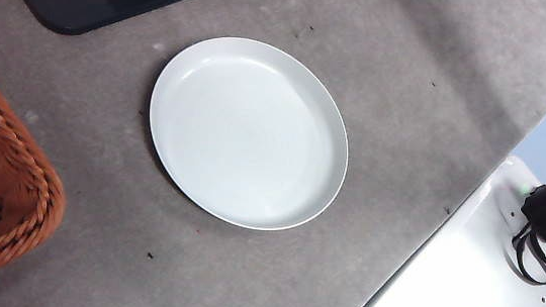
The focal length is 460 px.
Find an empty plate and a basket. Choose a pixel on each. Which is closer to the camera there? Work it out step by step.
Empty plate: pixel (248, 131), depth: about 42.6 cm
Basket: pixel (9, 182), depth: about 29.6 cm
Comparison: 29.6 < 42.6
Closer to the camera: basket
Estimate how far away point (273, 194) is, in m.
0.420
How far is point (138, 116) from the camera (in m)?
0.387
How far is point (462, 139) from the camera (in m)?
0.556
